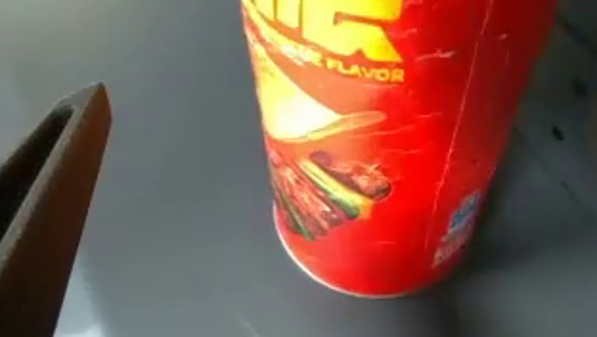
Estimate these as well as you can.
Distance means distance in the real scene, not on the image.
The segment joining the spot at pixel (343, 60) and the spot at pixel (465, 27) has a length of 2.1 cm.
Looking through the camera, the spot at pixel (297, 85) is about 11.7 cm away.
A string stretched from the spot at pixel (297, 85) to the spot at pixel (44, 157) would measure 4.6 cm.
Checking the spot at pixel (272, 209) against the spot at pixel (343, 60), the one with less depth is the spot at pixel (343, 60).
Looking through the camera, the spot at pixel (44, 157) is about 10.0 cm away.
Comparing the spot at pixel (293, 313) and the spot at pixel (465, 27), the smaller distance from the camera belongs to the spot at pixel (465, 27).
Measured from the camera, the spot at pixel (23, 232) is 8.5 cm away.
